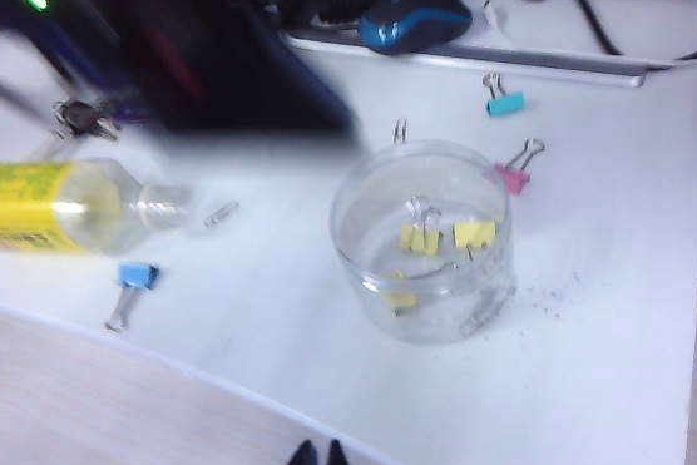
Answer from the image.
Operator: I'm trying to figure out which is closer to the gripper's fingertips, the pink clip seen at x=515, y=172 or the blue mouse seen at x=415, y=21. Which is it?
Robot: The pink clip.
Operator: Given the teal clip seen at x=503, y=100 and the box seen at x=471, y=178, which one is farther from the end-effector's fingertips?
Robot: The teal clip.
